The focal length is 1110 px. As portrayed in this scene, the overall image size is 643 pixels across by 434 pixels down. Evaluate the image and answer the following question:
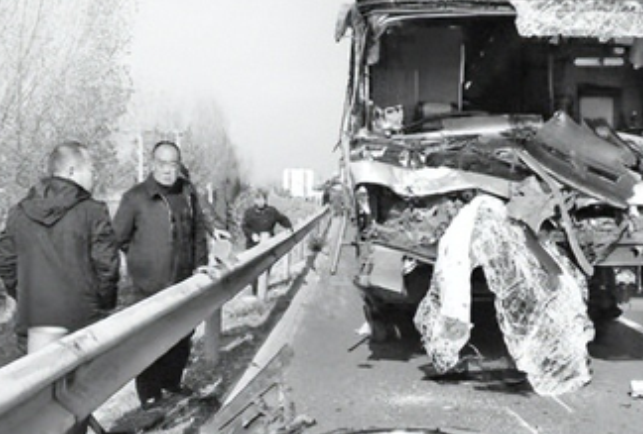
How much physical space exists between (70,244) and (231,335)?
6.70 metres

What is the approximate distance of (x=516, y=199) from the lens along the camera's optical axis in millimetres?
7961

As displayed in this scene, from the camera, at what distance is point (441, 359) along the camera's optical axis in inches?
309

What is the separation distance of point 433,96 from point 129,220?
2809mm

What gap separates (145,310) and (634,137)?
18.2ft

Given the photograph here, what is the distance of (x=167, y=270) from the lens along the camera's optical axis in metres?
7.56

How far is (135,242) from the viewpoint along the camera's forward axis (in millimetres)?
7578

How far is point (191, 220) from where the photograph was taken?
7938mm

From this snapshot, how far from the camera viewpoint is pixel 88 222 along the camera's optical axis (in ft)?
19.4

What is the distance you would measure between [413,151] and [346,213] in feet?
4.55

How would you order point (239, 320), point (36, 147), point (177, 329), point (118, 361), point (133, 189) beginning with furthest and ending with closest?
point (36, 147), point (239, 320), point (133, 189), point (177, 329), point (118, 361)

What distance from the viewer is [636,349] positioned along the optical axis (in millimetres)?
9885

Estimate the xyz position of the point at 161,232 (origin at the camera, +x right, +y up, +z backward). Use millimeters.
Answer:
(-1072, -105, -7586)

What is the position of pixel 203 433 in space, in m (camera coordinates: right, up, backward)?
(-0.43, -0.79, -4.15)

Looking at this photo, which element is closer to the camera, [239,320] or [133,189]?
[133,189]

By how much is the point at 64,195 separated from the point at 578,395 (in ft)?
12.5

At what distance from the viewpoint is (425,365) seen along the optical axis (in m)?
9.06

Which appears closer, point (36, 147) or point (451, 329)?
point (451, 329)

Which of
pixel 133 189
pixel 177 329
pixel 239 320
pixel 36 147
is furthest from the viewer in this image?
pixel 36 147

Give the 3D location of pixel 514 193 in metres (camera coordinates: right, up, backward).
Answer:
(1.40, 0.17, -7.98)

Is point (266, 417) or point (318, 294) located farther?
point (318, 294)

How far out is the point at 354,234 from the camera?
8.95m

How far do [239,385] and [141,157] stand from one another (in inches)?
2692
